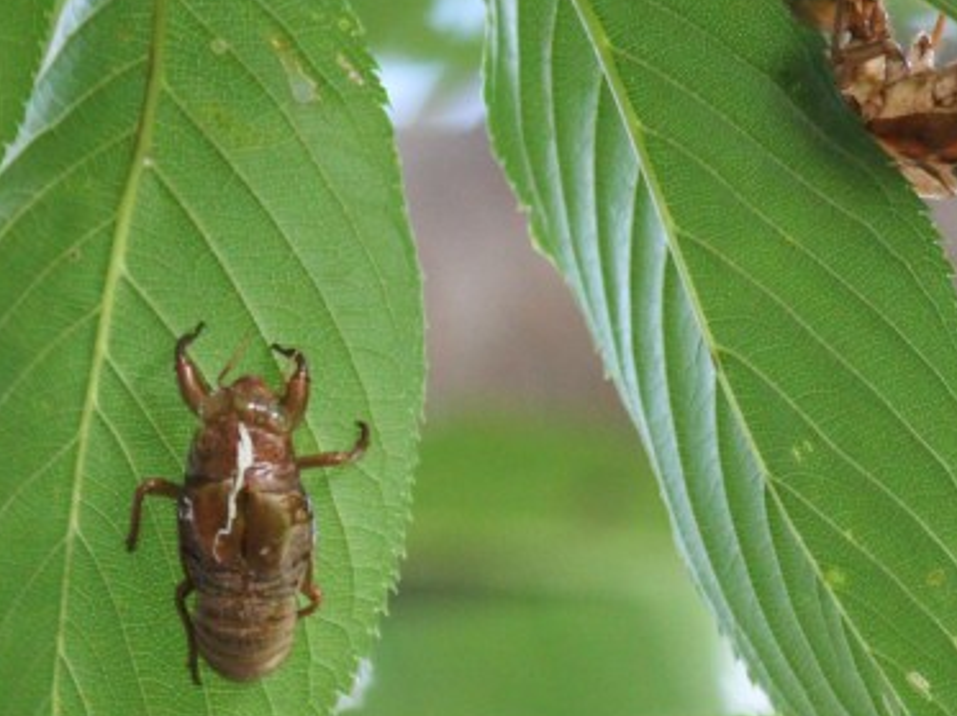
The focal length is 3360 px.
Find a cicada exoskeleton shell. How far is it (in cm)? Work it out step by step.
Pixel: (245, 517)
Edge pixels: (234, 358), (239, 678)
Size in the image = √((239 - 234)² + (678 - 358)²) = 320 px
Actual size ≈ 2.7 cm
Depth = focal length × actual size / size in the image = 3360 × 2.7 / 320 = 28.4 cm
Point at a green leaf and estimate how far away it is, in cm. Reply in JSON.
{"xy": [85, 406], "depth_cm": 28.1}
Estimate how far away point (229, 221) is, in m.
0.277
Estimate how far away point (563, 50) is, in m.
0.271
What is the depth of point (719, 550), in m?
0.276
